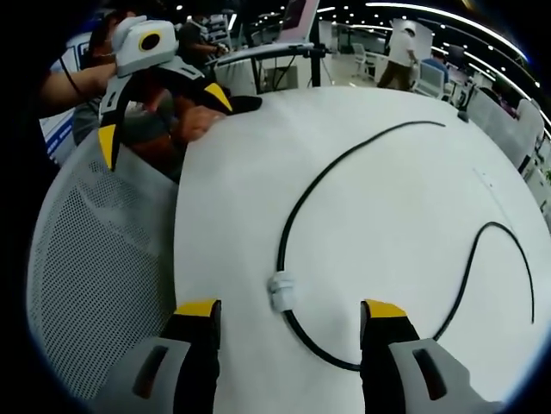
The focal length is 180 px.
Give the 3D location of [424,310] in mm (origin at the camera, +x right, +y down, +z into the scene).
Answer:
(141, 96, 122)

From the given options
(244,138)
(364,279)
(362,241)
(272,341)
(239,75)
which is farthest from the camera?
(239,75)

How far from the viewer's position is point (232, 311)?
14.4 centimetres

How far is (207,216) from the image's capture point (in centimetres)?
20.7

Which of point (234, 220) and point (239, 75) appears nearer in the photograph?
point (234, 220)

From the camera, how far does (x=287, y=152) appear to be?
266 millimetres

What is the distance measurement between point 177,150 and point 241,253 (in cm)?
30.5

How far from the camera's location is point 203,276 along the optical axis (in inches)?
6.48

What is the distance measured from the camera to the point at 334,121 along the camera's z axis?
32.1cm

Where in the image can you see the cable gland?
(281, 292)

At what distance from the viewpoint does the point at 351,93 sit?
0.431 m

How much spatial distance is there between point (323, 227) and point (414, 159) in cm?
22.1

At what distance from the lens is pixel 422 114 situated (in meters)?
0.377

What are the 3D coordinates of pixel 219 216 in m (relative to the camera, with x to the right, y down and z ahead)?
(-0.077, 0.003, 0.205)

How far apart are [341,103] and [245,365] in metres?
0.513

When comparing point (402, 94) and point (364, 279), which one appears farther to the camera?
point (402, 94)

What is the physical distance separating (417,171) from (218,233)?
30.3cm

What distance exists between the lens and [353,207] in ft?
0.654
